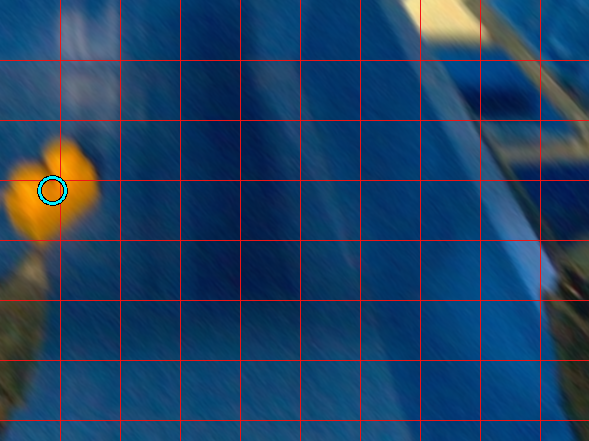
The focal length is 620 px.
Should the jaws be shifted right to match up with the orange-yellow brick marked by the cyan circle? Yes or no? No.
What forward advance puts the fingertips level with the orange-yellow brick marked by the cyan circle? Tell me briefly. About 32.8 centimeters, forward only.
